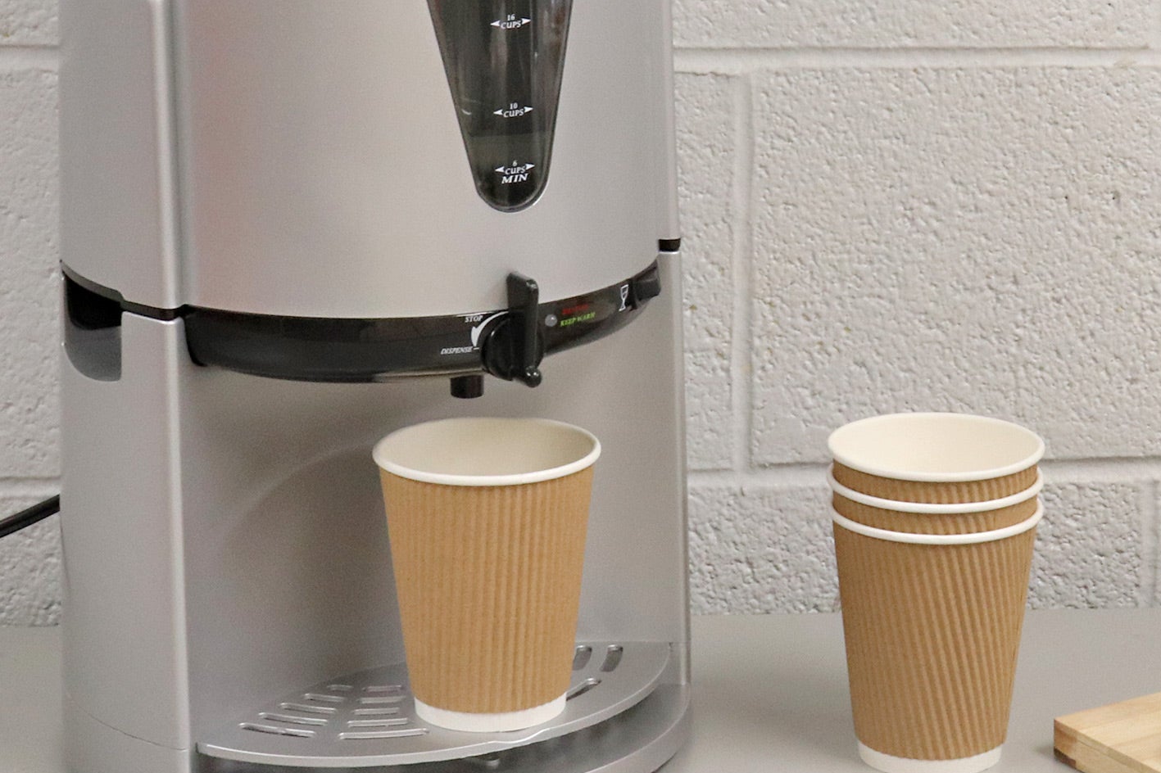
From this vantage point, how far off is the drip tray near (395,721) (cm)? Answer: The drip tray near (395,721) sits about 115.9 cm away.
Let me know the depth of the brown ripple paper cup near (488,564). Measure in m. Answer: 1.116 m.
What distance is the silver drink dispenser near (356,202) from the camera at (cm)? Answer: It's about 107.3 cm away.
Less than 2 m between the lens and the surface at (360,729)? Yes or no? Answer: yes
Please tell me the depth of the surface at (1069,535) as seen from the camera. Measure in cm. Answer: The surface at (1069,535) sits about 144.3 cm away.
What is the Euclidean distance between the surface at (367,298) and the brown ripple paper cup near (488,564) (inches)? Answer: About 4.4 in, straight-line.
